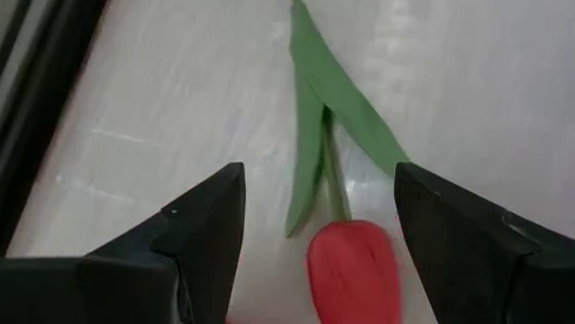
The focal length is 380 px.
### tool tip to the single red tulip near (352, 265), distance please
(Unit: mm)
47 millimeters

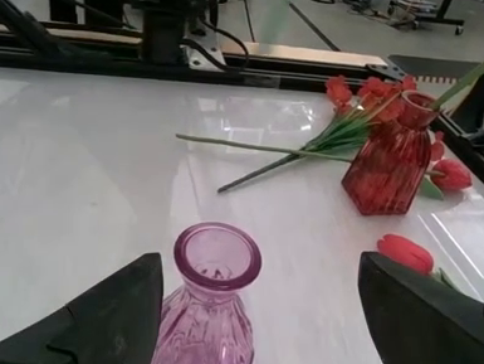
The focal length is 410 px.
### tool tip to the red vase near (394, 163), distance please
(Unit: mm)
301 millimeters

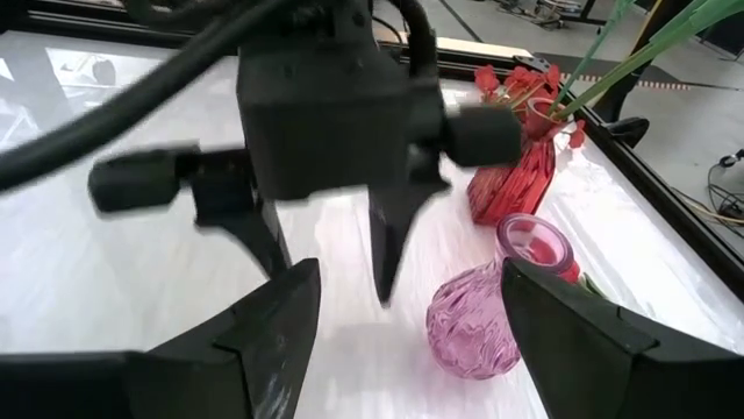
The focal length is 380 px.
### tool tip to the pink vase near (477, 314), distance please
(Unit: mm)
106 millimeters

